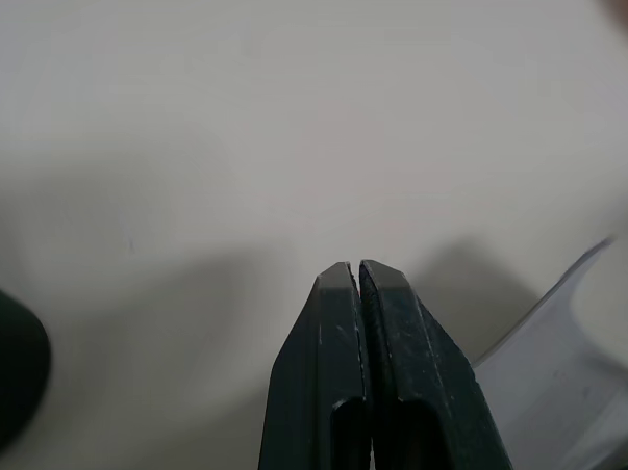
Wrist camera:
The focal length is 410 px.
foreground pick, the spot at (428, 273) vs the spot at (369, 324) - The spot at (369, 324)
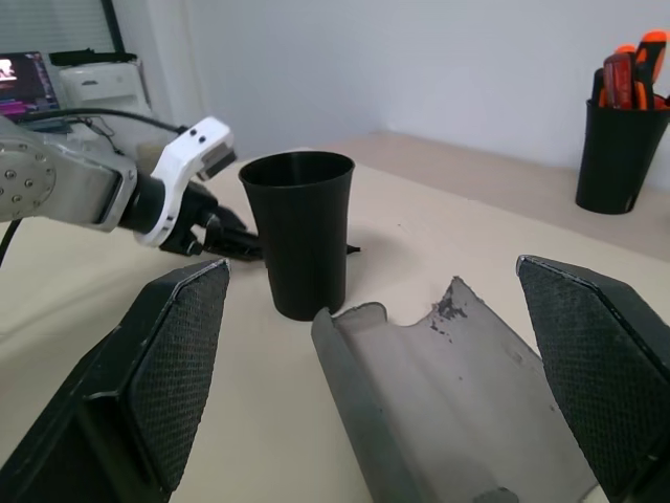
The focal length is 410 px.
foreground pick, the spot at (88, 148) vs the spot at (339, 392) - The spot at (339, 392)
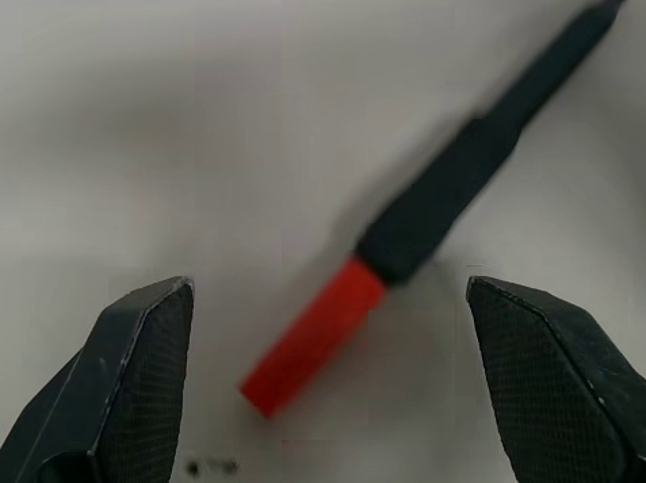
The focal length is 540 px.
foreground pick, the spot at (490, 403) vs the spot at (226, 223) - The spot at (490, 403)
